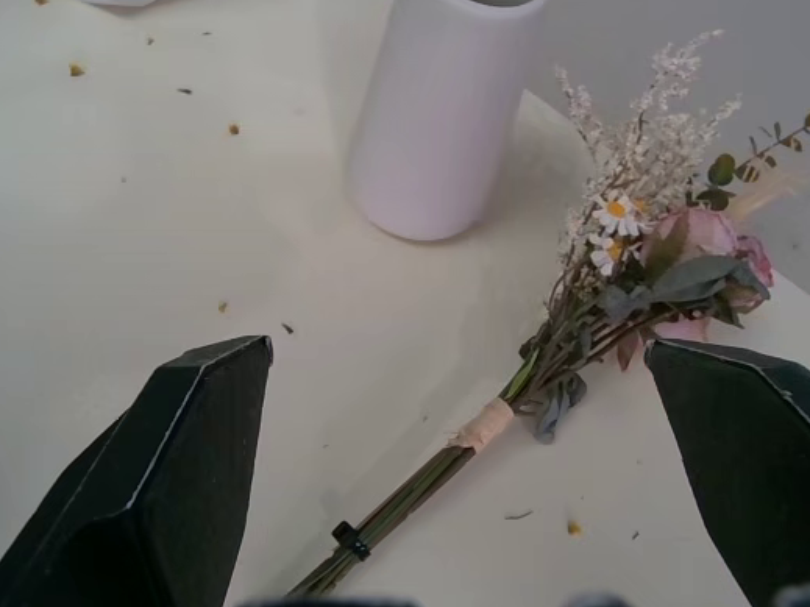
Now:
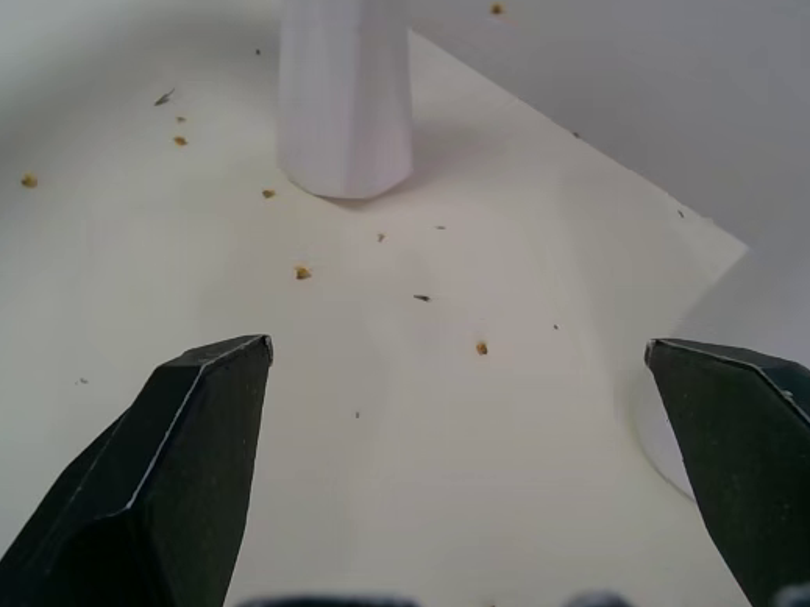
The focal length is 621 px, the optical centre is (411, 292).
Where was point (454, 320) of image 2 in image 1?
[212, 109]
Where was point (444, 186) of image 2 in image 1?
out of view
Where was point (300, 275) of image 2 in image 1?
[74, 72]
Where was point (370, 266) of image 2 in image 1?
[139, 65]
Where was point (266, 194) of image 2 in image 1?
[38, 1]
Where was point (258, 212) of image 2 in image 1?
[32, 19]
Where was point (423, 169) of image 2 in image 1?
out of view
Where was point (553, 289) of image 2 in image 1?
[301, 84]
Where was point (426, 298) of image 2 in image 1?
[188, 92]
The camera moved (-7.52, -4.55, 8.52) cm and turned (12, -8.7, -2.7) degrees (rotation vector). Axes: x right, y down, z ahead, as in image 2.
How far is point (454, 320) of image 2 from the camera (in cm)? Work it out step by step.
In image 1: (212, 109)
Lens distortion: small
Without the rotation = (212, 109) rotated by (-12, 8.7, 2.7) degrees = (323, 242)
Disparity in x = 323 − 454 = -131 px
Pixels from centre = 323 − 411 = -88 px
Depth = (focal length × move right − pixels from centre × move ahead) / disparity = (621 × (-7.52) − (-88) × 8.52) / (-131) = (-4669.92 − (-749.76)) / (-131) = -3920.16 / (-131) = 29.9 cm
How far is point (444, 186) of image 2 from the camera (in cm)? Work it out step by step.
In image 1: out of view, so can't triangulate
Estimated depth ≈ 35.4 cm
